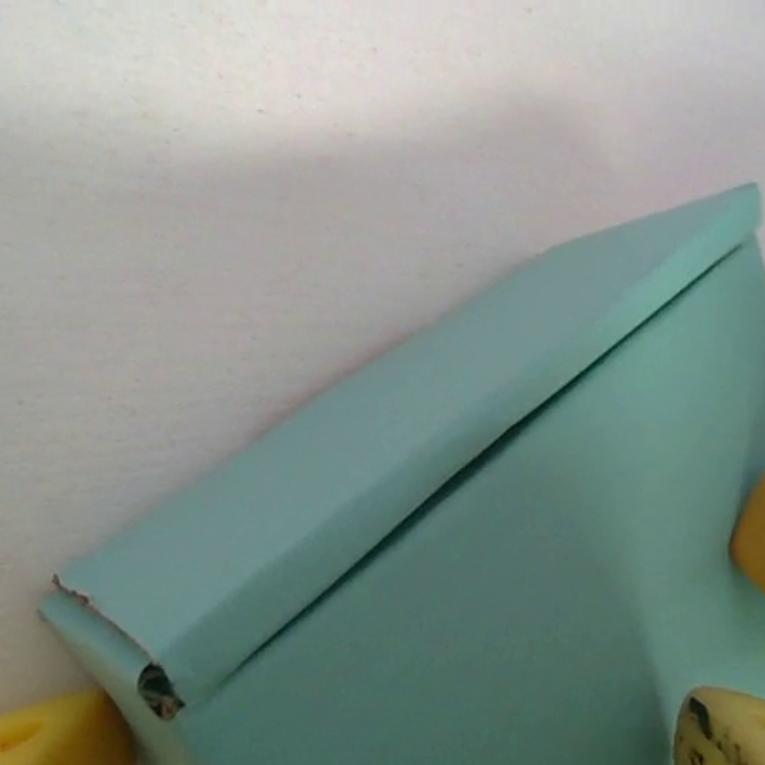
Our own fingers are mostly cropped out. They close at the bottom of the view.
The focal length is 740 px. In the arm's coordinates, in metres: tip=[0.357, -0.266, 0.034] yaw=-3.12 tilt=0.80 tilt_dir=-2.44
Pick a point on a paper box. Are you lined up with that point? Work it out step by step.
Paper box: at (396, 652)
Spot straight below the gripper: (408, 729)
Gap right in the image ≈ -0.012 m
Gap up in the image ≈ 0.014 m
Image right, in the arm's axes = (cos(yaw), sin(yaw)) = (cos(-3.12), sin(-3.12)) = (-1.000, -0.022)
Image up, in the arm's axes = (-sin(yaw), cos(yaw)) = (0.022, -1.000)
Move = gap right · image right + gap up · image up = -0.012 · (-1.000, -0.022) + 0.014 · (0.022, -1.000) = (0.012, -0.014) m
Goal = tip + move = (0.357, -0.266) + (0.012, -0.014) = (0.369, -0.280) m
Length of the move = √(0.012² + (-0.014)²) = 0.018 m
Lined up (within 0.02 m)? 0.018 < 0.02, so yes
